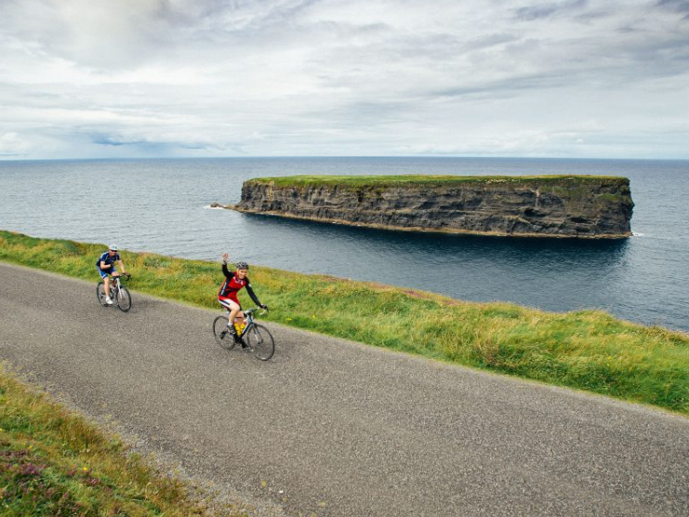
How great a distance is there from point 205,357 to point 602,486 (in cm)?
989

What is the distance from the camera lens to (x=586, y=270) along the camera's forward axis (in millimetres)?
61287

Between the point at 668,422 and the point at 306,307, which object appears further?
the point at 306,307

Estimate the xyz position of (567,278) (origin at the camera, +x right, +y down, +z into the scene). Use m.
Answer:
(28.54, 2.70, 57.34)

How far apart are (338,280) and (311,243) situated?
5066 centimetres

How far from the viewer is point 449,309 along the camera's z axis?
17893 mm

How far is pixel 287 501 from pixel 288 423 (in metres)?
2.31

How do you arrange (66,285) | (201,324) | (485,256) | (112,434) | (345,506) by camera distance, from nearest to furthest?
1. (345,506)
2. (112,434)
3. (201,324)
4. (66,285)
5. (485,256)

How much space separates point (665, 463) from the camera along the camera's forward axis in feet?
27.6

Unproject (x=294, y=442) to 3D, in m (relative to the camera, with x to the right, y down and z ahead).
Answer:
(-1.02, 3.69, 8.43)

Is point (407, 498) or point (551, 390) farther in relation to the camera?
point (551, 390)

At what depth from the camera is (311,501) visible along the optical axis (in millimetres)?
6865

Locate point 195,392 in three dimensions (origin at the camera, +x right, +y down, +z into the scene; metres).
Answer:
(-3.69, 3.34, 10.28)

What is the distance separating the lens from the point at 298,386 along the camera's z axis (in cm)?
1080

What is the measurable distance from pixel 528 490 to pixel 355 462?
298 centimetres

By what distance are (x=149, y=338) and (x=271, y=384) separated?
549 centimetres

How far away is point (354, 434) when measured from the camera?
8.83 m

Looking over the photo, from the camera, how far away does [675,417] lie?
10.3 meters

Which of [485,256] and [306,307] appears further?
[485,256]

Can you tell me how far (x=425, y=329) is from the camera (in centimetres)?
1487

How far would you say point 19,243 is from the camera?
2943cm

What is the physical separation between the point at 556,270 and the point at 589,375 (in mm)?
54170

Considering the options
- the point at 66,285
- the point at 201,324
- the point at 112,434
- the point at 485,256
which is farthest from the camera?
the point at 485,256
